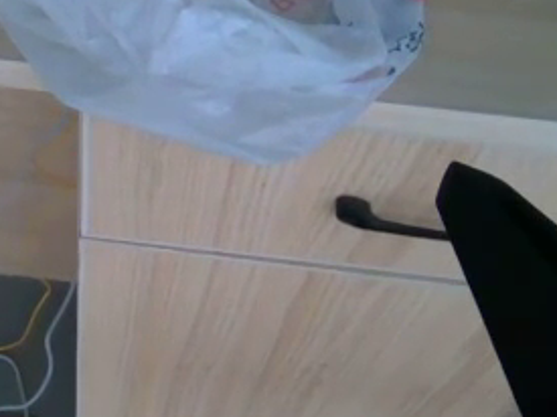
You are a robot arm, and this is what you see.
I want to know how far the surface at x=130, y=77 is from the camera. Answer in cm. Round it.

The depth of the surface at x=130, y=77 is 29 centimeters.

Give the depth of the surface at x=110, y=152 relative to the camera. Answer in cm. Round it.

Measured from the camera, the surface at x=110, y=152 is 40 centimeters away.

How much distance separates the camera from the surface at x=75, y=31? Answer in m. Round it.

The estimated depth of the surface at x=75, y=31 from the camera is 0.28 meters.

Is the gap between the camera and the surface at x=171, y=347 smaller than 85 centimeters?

yes

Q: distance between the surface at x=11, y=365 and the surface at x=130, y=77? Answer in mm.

Measured in 3D, the distance from the surface at x=11, y=365 to the surface at x=130, y=77 is 1025 millimeters.

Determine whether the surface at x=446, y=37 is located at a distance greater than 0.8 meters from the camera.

no

